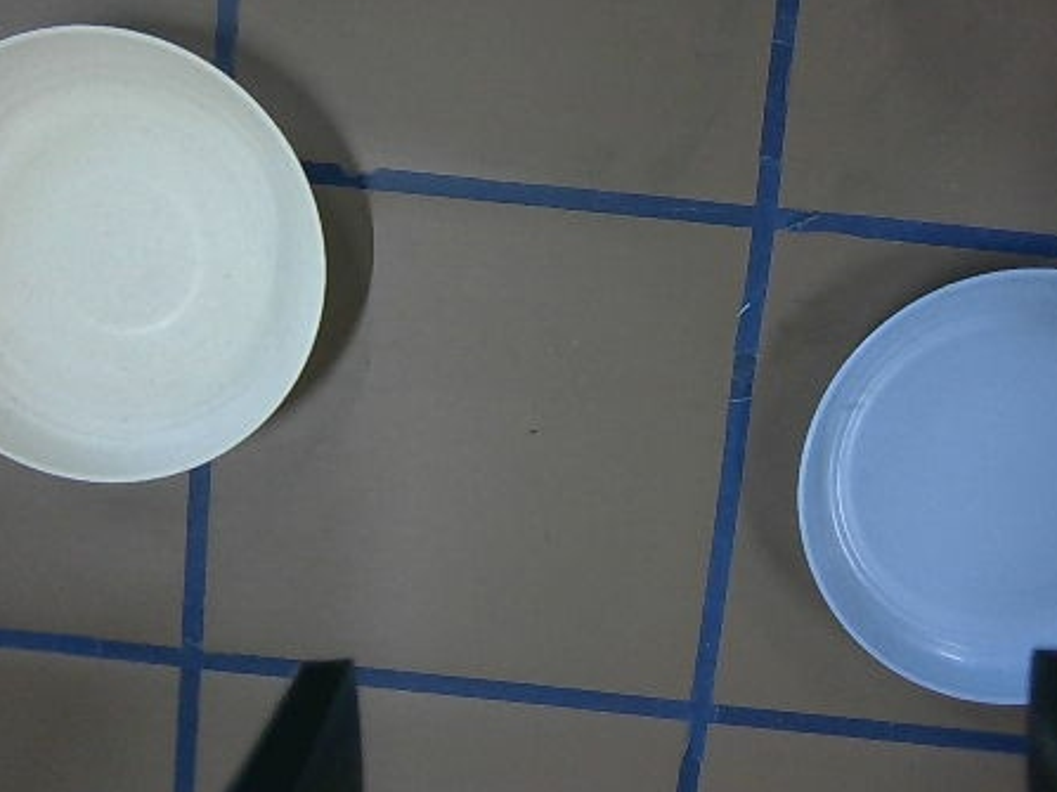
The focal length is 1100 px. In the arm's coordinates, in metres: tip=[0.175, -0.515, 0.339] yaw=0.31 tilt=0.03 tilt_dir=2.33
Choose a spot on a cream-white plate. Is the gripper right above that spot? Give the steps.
Cream-white plate: pixel (98, 258)
Where the gripper would land: (645, 348)
Offset right in the image ≈ -0.248 m
Offset up in the image ≈ 0.048 m
Image right, in the arm's axes = (cos(yaw), sin(yaw)) = (cos(0.31), sin(0.31)) = (0.952, 0.305)
Image up, in the arm's axes = (-sin(yaw), cos(yaw)) = (-0.305, 0.952)
Move = offset right × image right + offset up × image up = -0.248 × (0.952, 0.305) + 0.048 × (-0.305, 0.952) = (-0.251, -0.030) m
New position = tip + move = (0.175, -0.515) + (-0.251, -0.030) = (-0.076, -0.545) m
Length of the move = √((-0.251)² + (-0.030)²) = 0.253 m
Lined up (within 0.02 m)? 0.253 ≥ 0.02, so no
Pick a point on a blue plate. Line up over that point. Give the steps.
Blue plate: pixel (1029, 459)
Where the gripper would land: (645, 348)
Offset right in the image ≈ 0.176 m
Offset up in the image ≈ -0.056 m
Image right, in the arm's axes = (cos(yaw), sin(yaw)) = (cos(0.31), sin(0.31)) = (0.952, 0.305)
Image up, in the arm's axes = (-sin(yaw), cos(yaw)) = (-0.305, 0.952)
Move = offset right × image right + offset up × image up = 0.176 × (0.952, 0.305) + (-0.056) × (-0.305, 0.952) = (0.185, 0.000) m
New position = tip + move = (0.175, -0.515) + (0.185, 0.000) = (0.360, -0.515) m
Length of the move = √(0.185² + 0.000²) = 0.185 m
Lined up before the move (within 0.02 m)? 0.185 ≥ 0.02, so no
